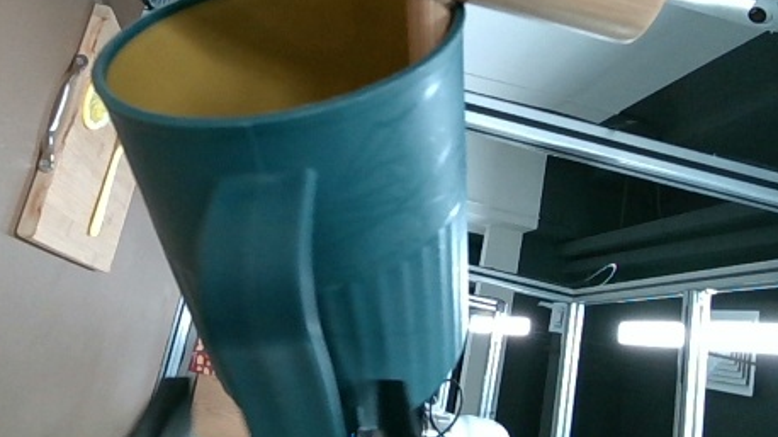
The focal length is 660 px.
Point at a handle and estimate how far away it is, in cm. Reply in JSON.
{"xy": [259, 323], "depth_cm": 11.5}
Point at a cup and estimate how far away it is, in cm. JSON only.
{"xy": [296, 153], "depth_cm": 11.3}
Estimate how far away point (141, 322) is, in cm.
134.7
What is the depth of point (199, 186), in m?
0.12
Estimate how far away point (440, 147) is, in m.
0.13
